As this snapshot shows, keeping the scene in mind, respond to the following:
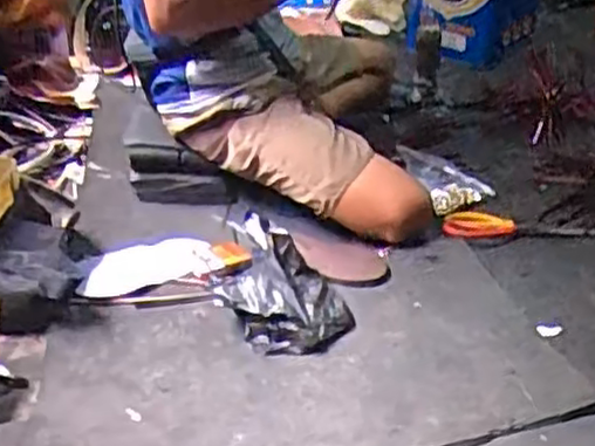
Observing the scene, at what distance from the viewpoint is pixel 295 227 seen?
1.262 metres

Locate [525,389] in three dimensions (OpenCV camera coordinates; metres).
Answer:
(0.236, 0.172, 0.857)

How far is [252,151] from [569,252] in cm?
50.0

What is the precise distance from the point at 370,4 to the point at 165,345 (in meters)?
1.190

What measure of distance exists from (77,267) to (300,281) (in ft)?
0.962

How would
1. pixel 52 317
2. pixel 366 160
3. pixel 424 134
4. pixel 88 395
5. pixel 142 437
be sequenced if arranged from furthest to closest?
1. pixel 424 134
2. pixel 366 160
3. pixel 52 317
4. pixel 88 395
5. pixel 142 437

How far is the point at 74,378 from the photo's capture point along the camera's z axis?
94.2 cm

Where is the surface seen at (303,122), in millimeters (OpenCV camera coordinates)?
(10, -152, 1242)

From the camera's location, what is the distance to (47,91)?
1.653 metres

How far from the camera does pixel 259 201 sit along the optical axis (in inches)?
52.18

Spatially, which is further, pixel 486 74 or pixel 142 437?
pixel 486 74

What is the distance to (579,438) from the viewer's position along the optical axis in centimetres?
76.3

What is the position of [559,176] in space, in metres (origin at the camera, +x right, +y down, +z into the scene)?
(0.426, -0.076, 1.347)

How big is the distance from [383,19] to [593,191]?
0.847 m

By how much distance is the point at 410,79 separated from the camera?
1561 mm

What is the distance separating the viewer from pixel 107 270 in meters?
1.168

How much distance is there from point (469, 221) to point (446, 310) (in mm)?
251

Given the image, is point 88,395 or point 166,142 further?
point 166,142

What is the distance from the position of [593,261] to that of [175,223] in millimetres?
663

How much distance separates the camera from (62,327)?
104.6cm

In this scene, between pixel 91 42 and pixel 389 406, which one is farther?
pixel 91 42

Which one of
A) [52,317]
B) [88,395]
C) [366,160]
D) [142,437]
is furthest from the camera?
[366,160]

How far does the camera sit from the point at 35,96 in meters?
1.611
